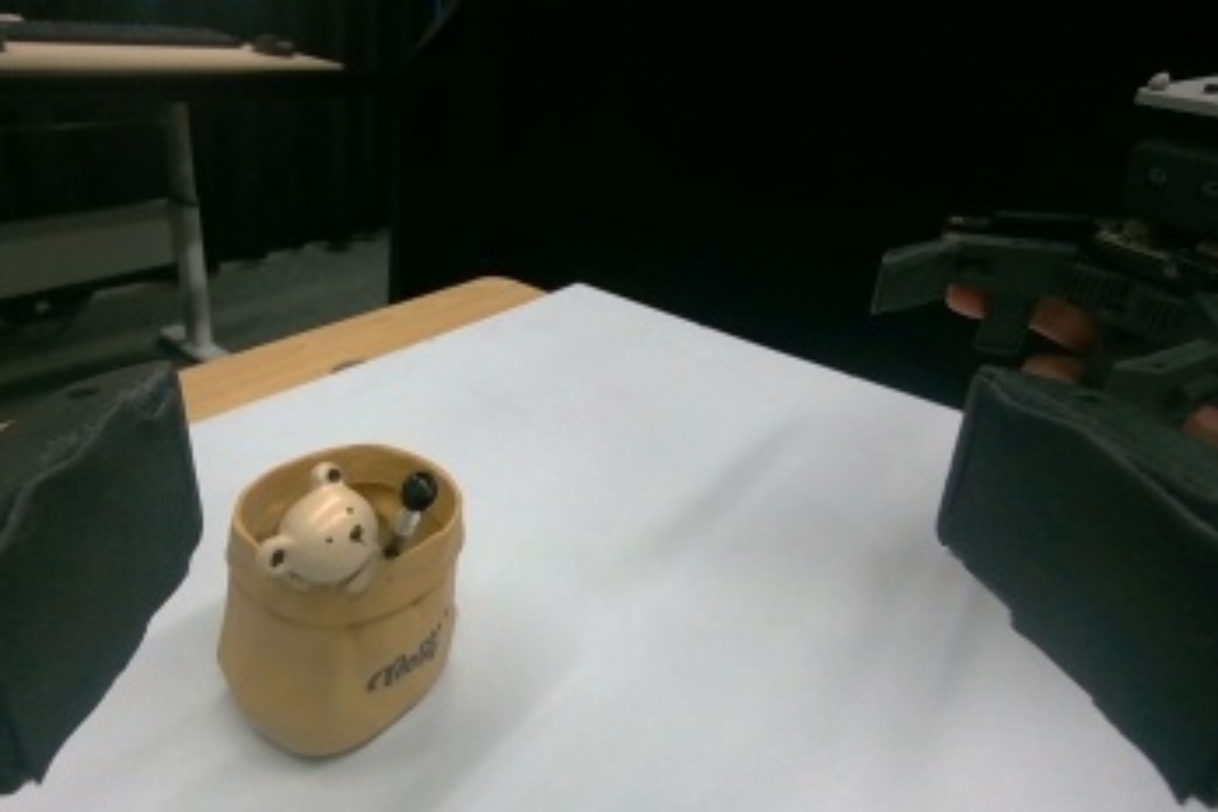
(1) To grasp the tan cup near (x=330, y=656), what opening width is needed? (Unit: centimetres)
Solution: 7.6 cm
